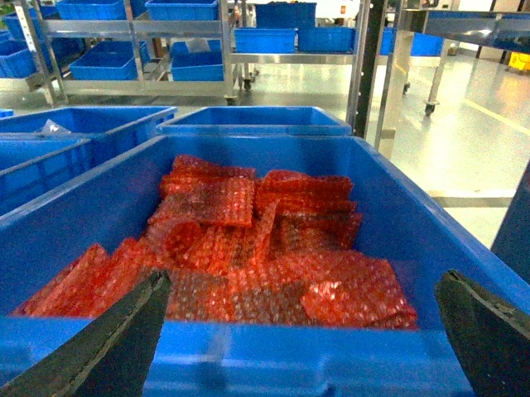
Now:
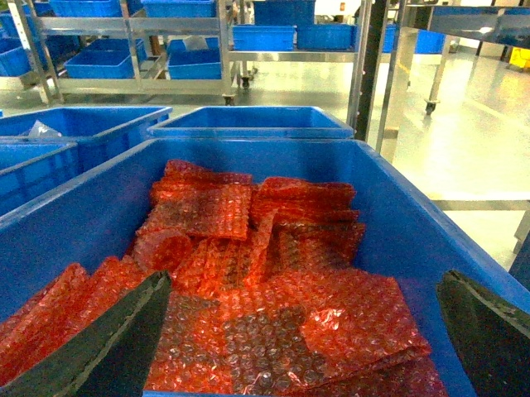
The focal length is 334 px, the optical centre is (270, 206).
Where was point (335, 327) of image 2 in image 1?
[332, 296]
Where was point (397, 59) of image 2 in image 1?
[393, 61]
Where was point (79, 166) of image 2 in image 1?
[91, 161]
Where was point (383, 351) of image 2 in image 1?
[374, 316]
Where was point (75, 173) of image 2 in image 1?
[89, 166]
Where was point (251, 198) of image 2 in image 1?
[255, 189]
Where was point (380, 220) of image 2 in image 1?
[375, 208]
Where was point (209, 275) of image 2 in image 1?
[217, 256]
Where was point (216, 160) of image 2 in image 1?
[221, 156]
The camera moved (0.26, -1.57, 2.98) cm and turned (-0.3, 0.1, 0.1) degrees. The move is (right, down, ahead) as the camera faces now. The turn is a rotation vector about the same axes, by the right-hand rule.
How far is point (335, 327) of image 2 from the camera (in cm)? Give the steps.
Match in image 1: (332, 296)
Lens distortion: small
With the camera's turn undone = (332, 296) rotated by (0.3, -0.1, -0.1) degrees = (331, 294)
Disparity in y = 294 - 327 = -33 px
Pixels from centre = 294 - 206 = 88 px
Depth = (focal length · move down - pixels from centre · move ahead) / disparity = (334 · (-1.57) - 88 · 2.98) / (-33) = (-524.38 - 262.24) / (-33) = -786.62 / (-33) = 23.8 cm
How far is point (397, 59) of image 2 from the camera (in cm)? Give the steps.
Match in image 1: (393, 61)
Lens distortion: small
With the camera's turn undone = (393, 61) rotated by (0.3, -0.1, -0.1) degrees = (392, 59)
Disparity in x = 392 - 397 = -5 px, too small to triangulate
Depth by eye ≈ 71.9 cm
